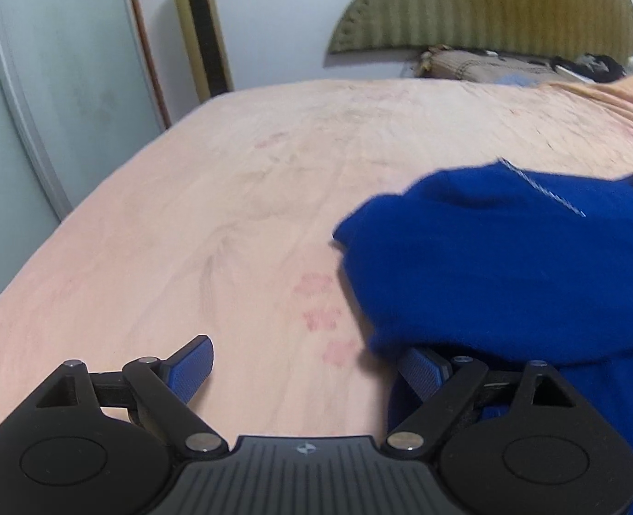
Question: Is the blue knitted garment located at (x=494, y=265) more in the foreground than the frosted wardrobe door located at (x=56, y=67)?
Answer: Yes

Question: Is the olive padded headboard located at (x=484, y=2) more in the foreground than the pink bed sheet located at (x=217, y=228)?
Answer: No

Question: Is the point at (x=241, y=53) more in the foreground than the point at (x=552, y=376)?
Answer: No

Question: Is the point at (x=270, y=233) more in the foreground than the point at (x=135, y=77)?
Answer: Yes

Question: Is the point at (x=303, y=259) more in the foreground than the point at (x=129, y=240)?
Answer: Yes

Question: How far is the point at (x=522, y=131) from where the picture was taken? I need it in inches.
Answer: Roughly 14.6 in.

Question: how far the pink bed sheet located at (x=217, y=228) from the blue knitted garment located at (x=494, y=265)
I need it in inches.
Answer: Best guess: 7.9 in.

Question: If you stretched a string from the frosted wardrobe door located at (x=56, y=67) straight to the olive padded headboard located at (x=484, y=2), how long would it be? I need it in inches.
Answer: It comes to 60.7 in.

